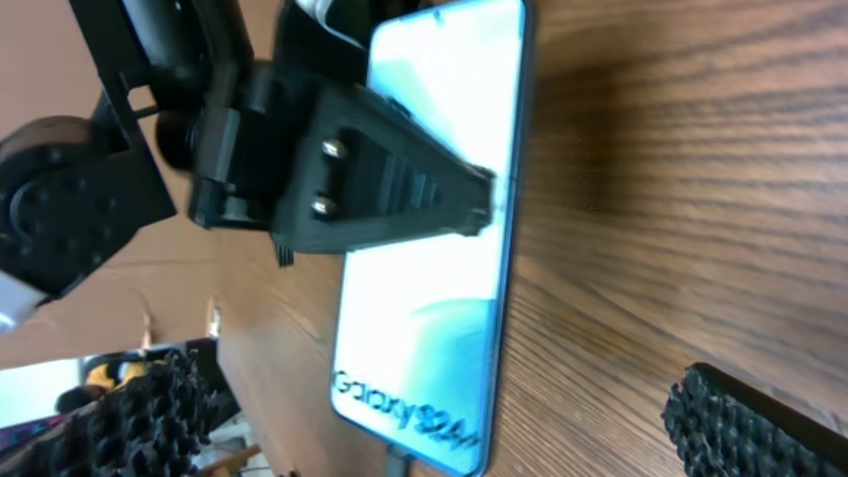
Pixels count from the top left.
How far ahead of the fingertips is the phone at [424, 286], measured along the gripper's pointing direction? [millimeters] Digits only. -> 59
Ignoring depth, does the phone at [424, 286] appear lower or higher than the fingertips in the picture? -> higher
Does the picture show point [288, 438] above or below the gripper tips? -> below
